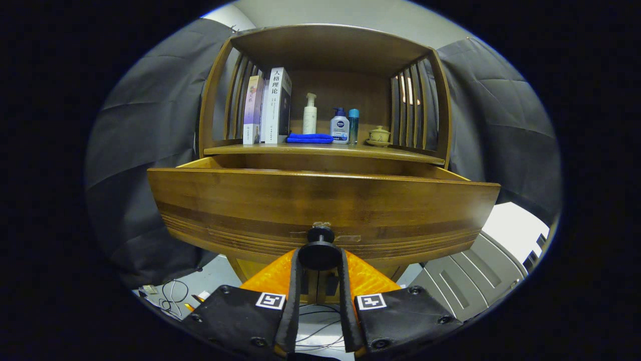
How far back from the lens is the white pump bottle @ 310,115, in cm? Approximately 48.8cm.
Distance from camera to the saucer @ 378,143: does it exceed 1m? No
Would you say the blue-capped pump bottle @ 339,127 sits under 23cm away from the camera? No
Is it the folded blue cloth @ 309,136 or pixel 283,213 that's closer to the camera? It looks like pixel 283,213 is nearer.
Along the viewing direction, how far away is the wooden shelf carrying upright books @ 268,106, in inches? The depth is 14.8in.
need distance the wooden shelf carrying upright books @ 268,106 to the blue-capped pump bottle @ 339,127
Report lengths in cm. 23.5cm
